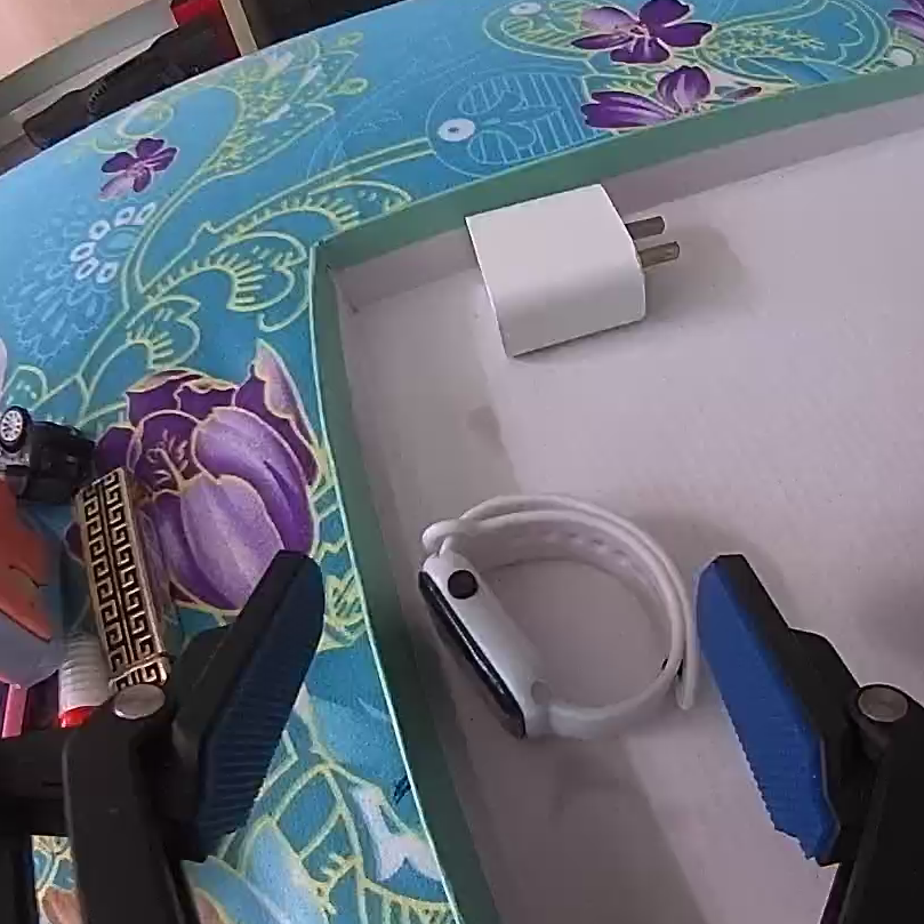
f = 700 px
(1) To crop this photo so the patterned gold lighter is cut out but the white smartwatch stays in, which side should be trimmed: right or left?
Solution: Left.
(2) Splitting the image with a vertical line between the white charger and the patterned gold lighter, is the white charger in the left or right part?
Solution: Right.
